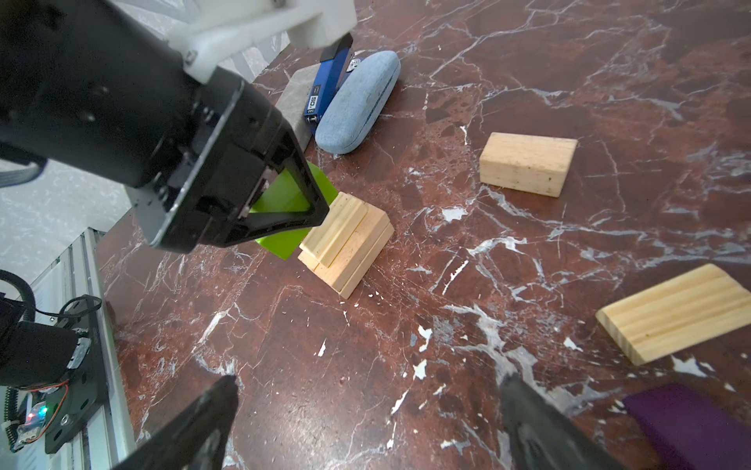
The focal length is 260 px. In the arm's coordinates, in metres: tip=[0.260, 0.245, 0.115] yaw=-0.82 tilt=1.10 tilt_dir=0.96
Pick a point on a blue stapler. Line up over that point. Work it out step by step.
Blue stapler: pixel (329, 81)
Where the gripper would land: (424, 405)
Gap right in the image ~ -0.070 m
Gap up in the image ~ 0.351 m
Image right, in the arm's axes = (cos(yaw), sin(yaw)) = (cos(-0.82), sin(-0.82)) = (0.682, -0.731)
Image up, in the arm's axes = (-sin(yaw), cos(yaw)) = (0.731, 0.682)
Move = gap right * image right + gap up * image up = -0.070 * (0.682, -0.731) + 0.351 * (0.731, 0.682) = (0.209, 0.291) m
New position = tip + move = (0.260, 0.245) + (0.209, 0.291) = (0.469, 0.536) m
Length of the move = sqrt(0.209**2 + 0.291**2) = 0.358 m
Lined up before the move (within 0.02 m)? 0.358 >= 0.02, so no
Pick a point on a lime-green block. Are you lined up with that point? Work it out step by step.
Lime-green block: pixel (278, 244)
Where the gripper would land: (424, 405)
Gap right in the image ~ -0.068 m
Gap up in the image ~ 0.085 m
Image right, in the arm's axes = (cos(yaw), sin(yaw)) = (cos(-0.82), sin(-0.82)) = (0.682, -0.731)
Image up, in the arm's axes = (-sin(yaw), cos(yaw)) = (0.731, 0.682)
Move = gap right * image right + gap up * image up = -0.068 * (0.682, -0.731) + 0.085 * (0.731, 0.682) = (0.016, 0.108) m
New position = tip + move = (0.260, 0.245) + (0.016, 0.108) = (0.276, 0.353) m
Length of the move = sqrt(0.016**2 + 0.108**2) = 0.109 m
Lined up (within 0.02 m)? 0.109 >= 0.02, so no
